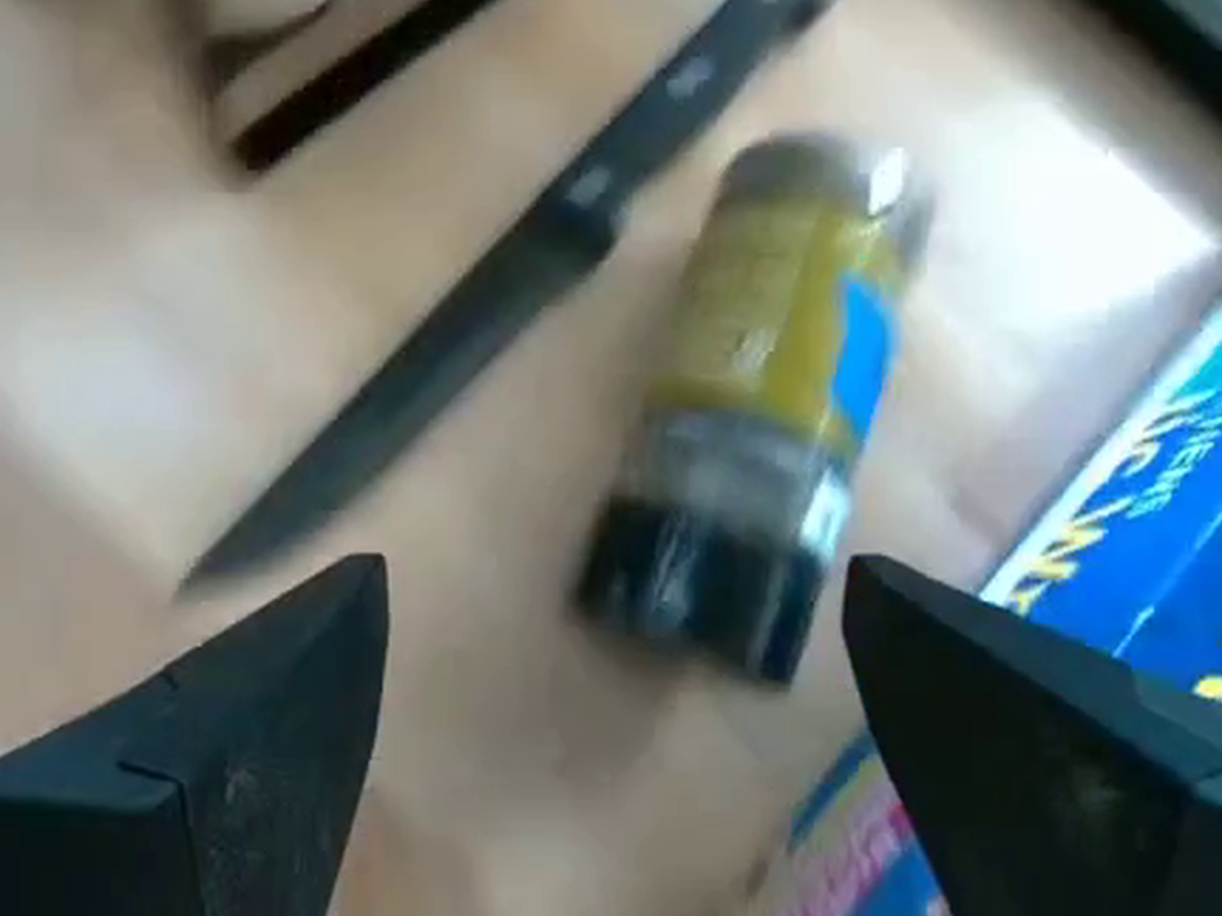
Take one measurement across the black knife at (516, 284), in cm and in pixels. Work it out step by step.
Actual span ≈ 1.7 cm
Edges: (486, 256), (542, 308)
Span in pixels = √((542 − 486)² + (308 − 256)²) = 76 px
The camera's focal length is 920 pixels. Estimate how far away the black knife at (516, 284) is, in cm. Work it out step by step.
Depth = focal length × actual span / span in pixels = 920 × 1.7 / 76 = 20.6 cm
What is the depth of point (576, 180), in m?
0.207
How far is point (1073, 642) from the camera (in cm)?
8.0
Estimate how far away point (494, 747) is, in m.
0.181
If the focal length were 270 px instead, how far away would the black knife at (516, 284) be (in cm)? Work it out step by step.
Depth = focal length × actual span / span in pixels = 270 × 1.7 / 76 = 6.0 cm
